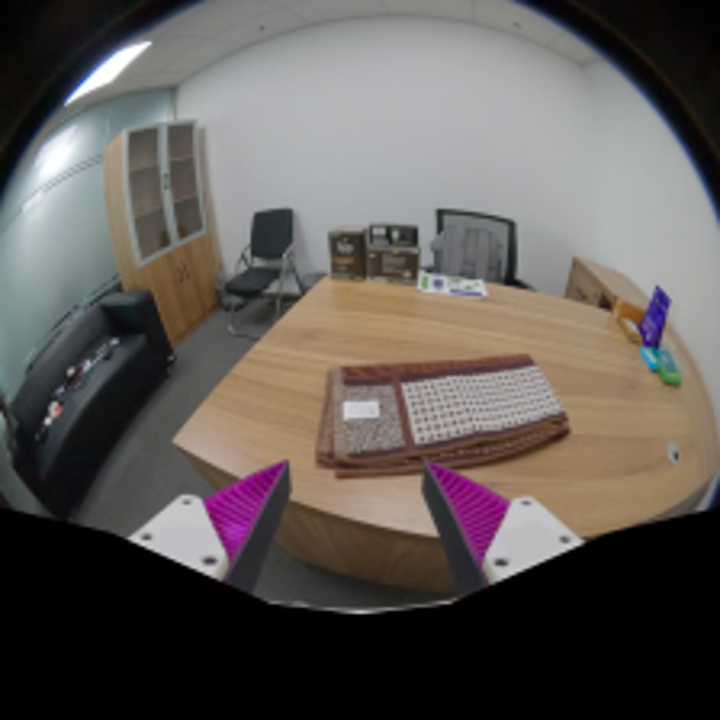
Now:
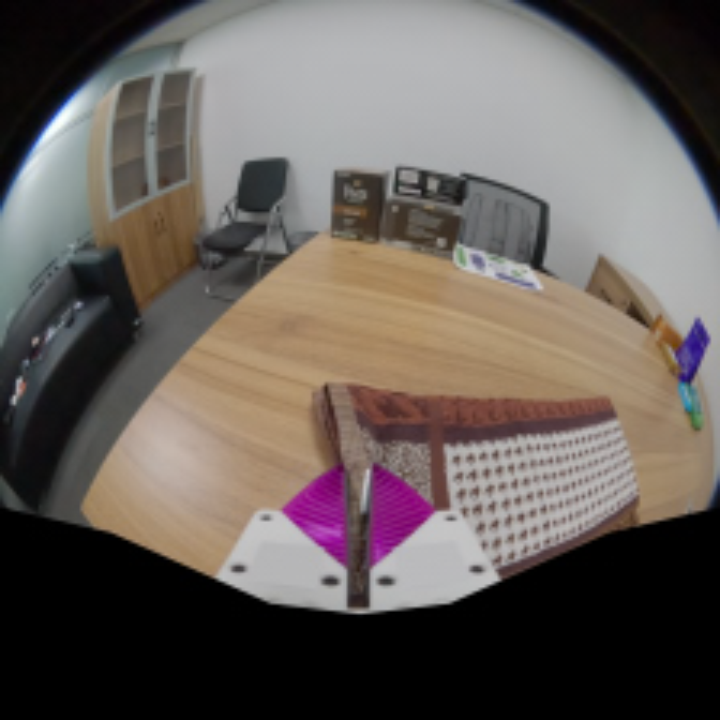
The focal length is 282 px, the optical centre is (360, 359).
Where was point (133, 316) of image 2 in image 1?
[167, 352]
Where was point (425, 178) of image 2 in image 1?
[390, 231]
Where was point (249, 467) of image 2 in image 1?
[290, 398]
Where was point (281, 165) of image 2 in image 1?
[287, 215]
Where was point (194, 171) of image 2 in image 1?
[209, 222]
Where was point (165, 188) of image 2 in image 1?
[185, 237]
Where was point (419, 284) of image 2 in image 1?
[390, 305]
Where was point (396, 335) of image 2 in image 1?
[371, 335]
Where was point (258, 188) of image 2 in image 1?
[269, 236]
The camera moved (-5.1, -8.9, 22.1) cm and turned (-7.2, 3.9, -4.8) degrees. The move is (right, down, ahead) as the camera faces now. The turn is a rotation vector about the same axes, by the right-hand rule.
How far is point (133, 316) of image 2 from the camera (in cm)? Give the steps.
Match in image 1: (167, 352)
Lens distortion: too large to triangulate
Depth ~ 118.6 cm
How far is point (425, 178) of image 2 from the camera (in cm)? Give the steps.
Match in image 1: (390, 231)
Lens distortion: too large to triangulate
Depth ~ 41.4 cm
